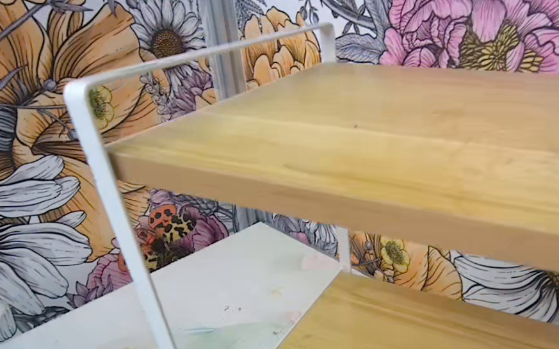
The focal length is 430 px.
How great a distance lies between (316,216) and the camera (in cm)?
14.5

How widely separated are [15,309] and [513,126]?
0.75m

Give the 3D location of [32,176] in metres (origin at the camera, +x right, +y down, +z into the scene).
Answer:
(-0.340, 0.013, 0.689)

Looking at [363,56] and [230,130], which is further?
[363,56]

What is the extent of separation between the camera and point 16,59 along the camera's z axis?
660 millimetres

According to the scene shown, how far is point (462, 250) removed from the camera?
0.12 m

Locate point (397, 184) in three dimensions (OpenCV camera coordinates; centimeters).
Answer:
(3.9, 0.4, 13.8)

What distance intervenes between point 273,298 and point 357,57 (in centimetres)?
34.1

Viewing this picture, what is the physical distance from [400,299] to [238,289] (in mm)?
373

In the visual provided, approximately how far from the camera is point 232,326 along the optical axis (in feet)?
1.97

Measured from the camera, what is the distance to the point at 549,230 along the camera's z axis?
103 mm

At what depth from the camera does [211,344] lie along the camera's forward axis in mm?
570

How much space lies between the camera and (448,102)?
21.8 cm

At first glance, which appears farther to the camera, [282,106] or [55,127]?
[55,127]

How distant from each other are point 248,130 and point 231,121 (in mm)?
17

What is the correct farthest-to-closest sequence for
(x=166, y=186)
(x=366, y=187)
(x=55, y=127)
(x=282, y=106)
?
(x=55, y=127), (x=282, y=106), (x=166, y=186), (x=366, y=187)

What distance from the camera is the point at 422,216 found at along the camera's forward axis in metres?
0.12

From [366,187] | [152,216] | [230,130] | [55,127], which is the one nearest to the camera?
[366,187]

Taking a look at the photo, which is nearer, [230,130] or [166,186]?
[166,186]

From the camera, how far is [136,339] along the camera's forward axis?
605mm

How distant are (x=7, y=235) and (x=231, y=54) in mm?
430

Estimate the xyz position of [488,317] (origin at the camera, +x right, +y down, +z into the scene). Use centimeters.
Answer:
(17.0, 10.7, 31.4)

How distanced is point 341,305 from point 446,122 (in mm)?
210
